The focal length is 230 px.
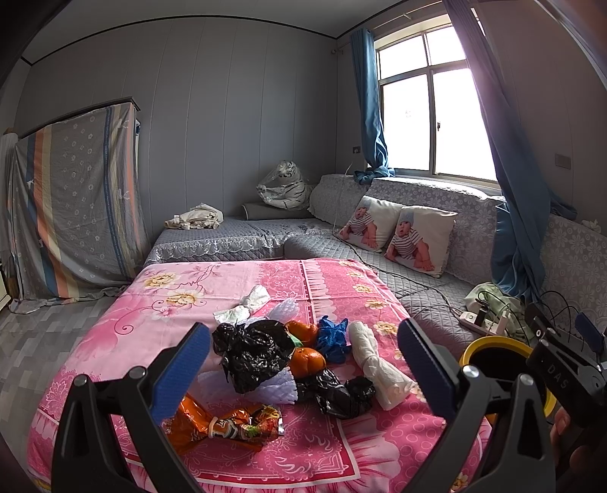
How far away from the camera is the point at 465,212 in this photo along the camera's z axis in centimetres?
109.5

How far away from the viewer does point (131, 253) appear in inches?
62.54

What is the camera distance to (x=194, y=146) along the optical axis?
2.01 m

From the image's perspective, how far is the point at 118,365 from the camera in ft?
0.91

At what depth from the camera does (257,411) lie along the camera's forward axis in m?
0.24

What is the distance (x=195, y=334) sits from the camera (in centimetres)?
9.5

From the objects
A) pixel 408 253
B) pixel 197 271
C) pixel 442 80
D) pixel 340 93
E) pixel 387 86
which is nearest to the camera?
pixel 197 271

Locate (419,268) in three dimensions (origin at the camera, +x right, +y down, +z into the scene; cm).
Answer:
(61.3, 5.5, 112.7)

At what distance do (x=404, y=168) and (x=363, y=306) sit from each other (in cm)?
193.3

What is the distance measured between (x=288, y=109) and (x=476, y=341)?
9.008 feet

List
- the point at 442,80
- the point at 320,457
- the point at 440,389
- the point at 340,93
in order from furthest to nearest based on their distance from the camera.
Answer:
the point at 340,93, the point at 442,80, the point at 320,457, the point at 440,389

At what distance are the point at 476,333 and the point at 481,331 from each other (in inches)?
0.78

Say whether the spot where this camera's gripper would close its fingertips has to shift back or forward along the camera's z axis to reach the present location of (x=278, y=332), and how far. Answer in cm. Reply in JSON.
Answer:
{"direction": "forward", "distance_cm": 17.4}

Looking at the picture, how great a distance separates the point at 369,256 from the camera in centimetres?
132.1

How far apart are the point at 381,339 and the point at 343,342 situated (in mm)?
81

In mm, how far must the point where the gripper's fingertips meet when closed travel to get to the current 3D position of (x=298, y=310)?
340

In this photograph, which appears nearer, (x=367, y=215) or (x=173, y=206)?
(x=367, y=215)

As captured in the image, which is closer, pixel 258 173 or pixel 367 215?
pixel 367 215

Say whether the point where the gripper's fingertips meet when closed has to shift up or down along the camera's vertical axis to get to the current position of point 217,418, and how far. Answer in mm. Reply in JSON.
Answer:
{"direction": "down", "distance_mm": 140}

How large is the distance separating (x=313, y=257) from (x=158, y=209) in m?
1.79

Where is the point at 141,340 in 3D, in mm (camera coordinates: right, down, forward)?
(-313, 160, 350)

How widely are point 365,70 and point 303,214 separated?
1.70 metres

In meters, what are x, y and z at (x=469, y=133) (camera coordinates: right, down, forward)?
(1.329, -0.998, 1.313)

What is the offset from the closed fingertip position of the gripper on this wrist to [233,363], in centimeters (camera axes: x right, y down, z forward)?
(-7.9, 8.3, 10.4)

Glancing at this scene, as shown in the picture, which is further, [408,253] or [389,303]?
[408,253]

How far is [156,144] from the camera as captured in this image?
1.81m

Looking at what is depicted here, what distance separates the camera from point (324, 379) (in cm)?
28.2
